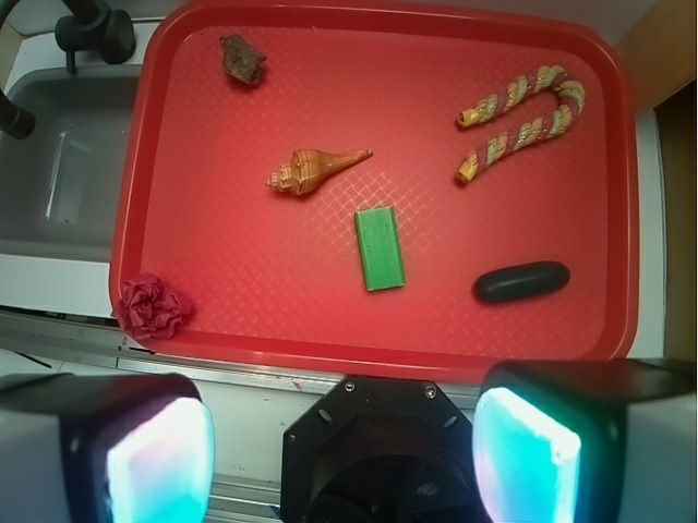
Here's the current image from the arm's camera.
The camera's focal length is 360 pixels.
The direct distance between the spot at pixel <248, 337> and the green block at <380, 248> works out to 124 millimeters.
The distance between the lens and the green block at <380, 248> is 274 millimeters.
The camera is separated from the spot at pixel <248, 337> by 283 millimeters.
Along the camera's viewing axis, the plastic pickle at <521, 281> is 265 millimeters out.
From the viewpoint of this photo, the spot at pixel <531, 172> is 288 millimeters away.
